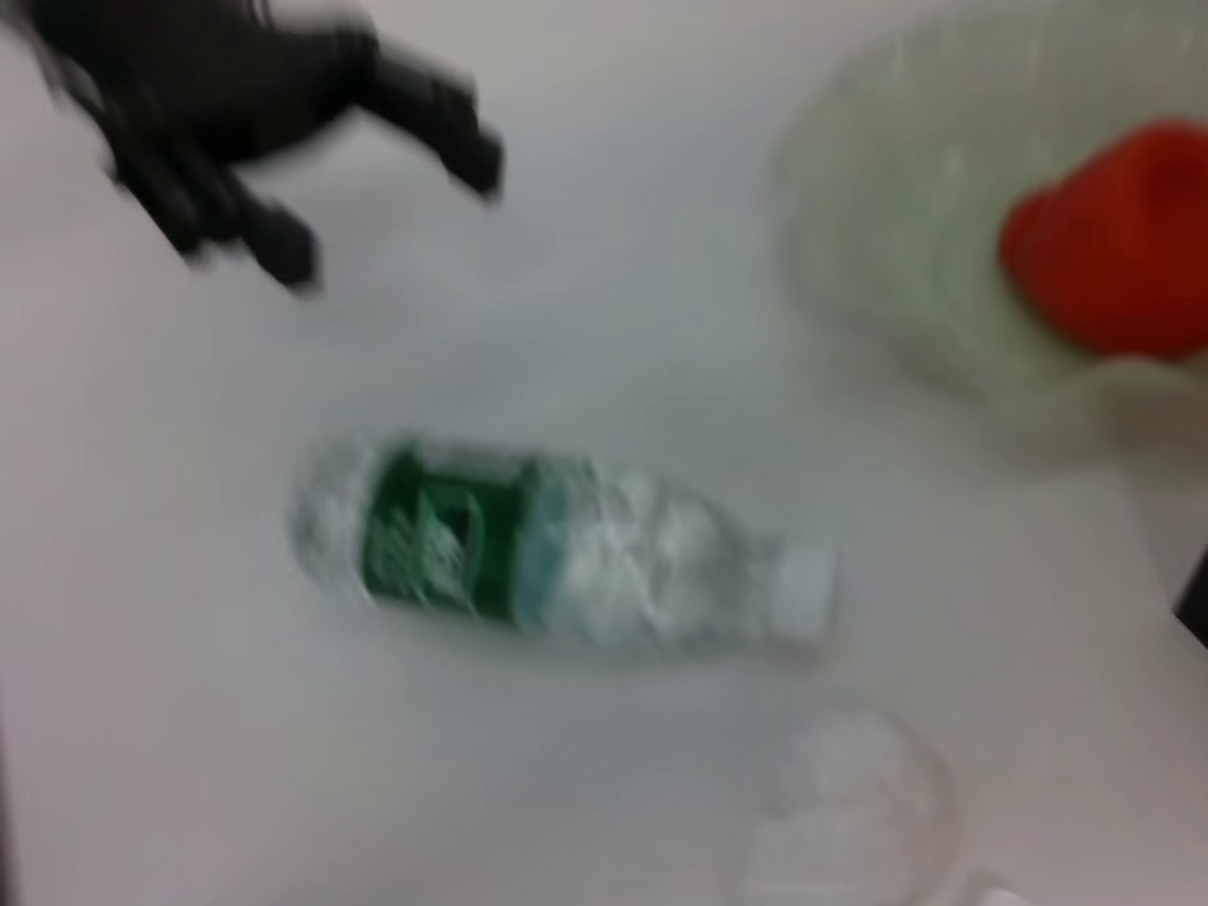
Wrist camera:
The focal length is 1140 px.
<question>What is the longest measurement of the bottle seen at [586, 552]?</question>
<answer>18.5 cm</answer>
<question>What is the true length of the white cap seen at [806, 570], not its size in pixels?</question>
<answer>3.4 cm</answer>
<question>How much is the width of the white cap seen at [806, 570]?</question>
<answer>2.2 cm</answer>
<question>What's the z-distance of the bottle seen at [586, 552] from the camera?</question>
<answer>36.6 cm</answer>
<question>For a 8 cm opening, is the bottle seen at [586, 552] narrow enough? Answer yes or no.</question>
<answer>yes</answer>
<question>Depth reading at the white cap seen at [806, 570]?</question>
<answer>39.0 cm</answer>
